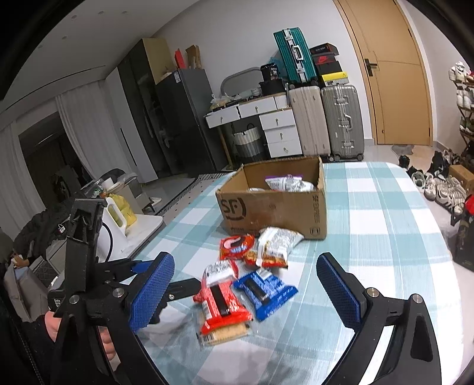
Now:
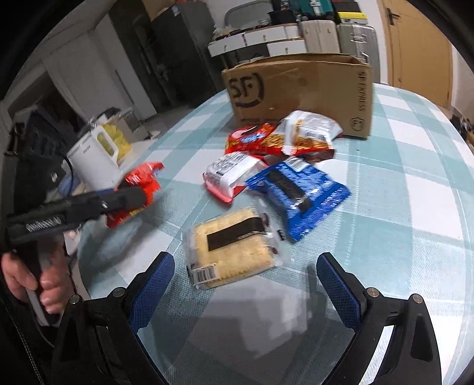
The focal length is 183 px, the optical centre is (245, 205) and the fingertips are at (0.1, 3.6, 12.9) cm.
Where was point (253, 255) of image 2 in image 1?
[235, 327]
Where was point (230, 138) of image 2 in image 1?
[223, 247]
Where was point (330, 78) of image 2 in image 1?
[292, 202]
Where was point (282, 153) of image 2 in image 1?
[256, 265]
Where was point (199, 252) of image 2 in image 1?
[204, 325]
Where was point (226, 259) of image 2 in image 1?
[220, 329]
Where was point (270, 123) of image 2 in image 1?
[251, 234]
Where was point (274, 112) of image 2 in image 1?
[254, 225]
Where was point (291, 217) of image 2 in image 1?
[257, 308]
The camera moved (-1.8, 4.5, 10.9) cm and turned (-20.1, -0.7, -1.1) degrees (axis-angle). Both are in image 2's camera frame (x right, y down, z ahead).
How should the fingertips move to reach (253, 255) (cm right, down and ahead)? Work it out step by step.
In image 1: (235, 327)
Lens distortion: too large to triangulate
Depth by eye: about 12.9 cm
Right of the camera = (x - centre x) * depth / focal length = (253 - 245) * 12.9 / 183 = 0.6 cm
Down from the camera = (y - centre y) * depth / focal length = (255 - 205) * 12.9 / 183 = 3.5 cm
Offset = (right, down, depth) - fingertips = (0.6, 3.5, 12.9) - (0.1, 3.6, 12.9) = (0.5, -0.1, 0.0) cm
Would closing now pinch that exact spot? yes
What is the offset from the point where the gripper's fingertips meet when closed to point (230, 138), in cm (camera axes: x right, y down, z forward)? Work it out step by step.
In image 1: (223, 247)
Lens distortion: too large to triangulate
Depth by eye: about 22.5 cm
Right of the camera: about -1.9 cm
Down from the camera: about -8.6 cm
Offset = (right, down, depth) - fingertips = (-1.9, -8.6, 22.5) - (0.1, 3.6, 12.9) = (-2.0, -12.2, 9.6) cm
Would closing now pinch that exact spot? no
